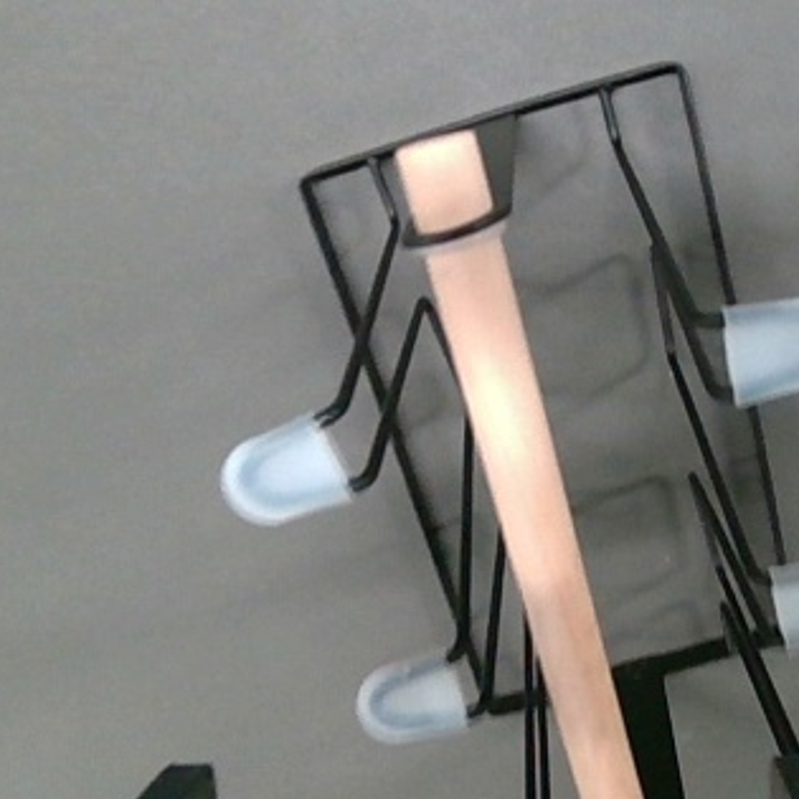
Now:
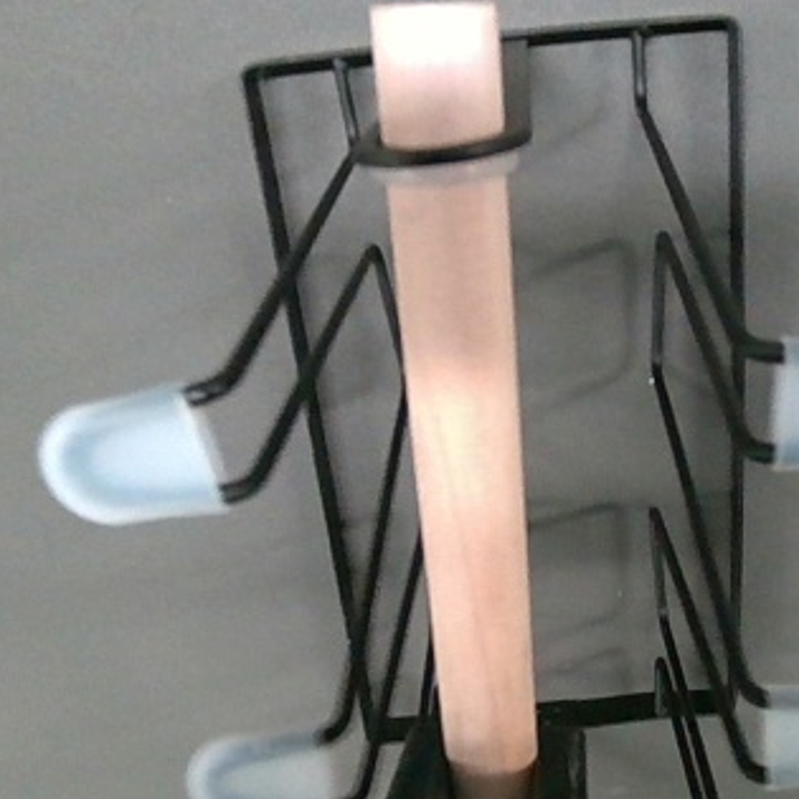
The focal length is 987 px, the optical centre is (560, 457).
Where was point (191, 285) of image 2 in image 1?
[286, 343]
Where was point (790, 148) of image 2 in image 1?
[760, 162]
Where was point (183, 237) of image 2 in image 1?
[276, 305]
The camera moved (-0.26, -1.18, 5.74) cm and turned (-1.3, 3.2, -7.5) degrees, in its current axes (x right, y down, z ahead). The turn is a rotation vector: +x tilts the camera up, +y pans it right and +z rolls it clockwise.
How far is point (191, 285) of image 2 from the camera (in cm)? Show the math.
Same point in image 1: (286, 343)
Lens distortion: small
Corrected for the turn = (286, 343) rotated by (1.3, -3.2, 7.5) degrees = (244, 279)
Disparity in x = 244 - 191 = 53 px
Pixels from centre = 244 - 560 = -316 px
Depth = (focal length * move right - pixels from centre * move ahead) / disparity = (987 * (-0.26) - (-316) * 5.74) / 53 = (-256.62 - (-1813.84)) / 53 = 1557.22 / 53 = 29.4 cm
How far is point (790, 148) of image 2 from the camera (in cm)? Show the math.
Same point in image 1: (760, 162)
Lens distortion: small
Corrected for the turn = (760, 162) rotated by (1.3, -3.2, 7.5) degrees = (742, 166)
Disparity in x = 742 - 790 = -48 px
Pixels from centre = 742 - 560 = 182 px
Depth = (focal length * move right - pixels from centre * move ahead) / disparity = (987 * (-0.26) - 182 * 5.74) / (-48) = (-256.62 - 1044.68) / (-48) = -1301.3 / (-48) = 27.1 cm
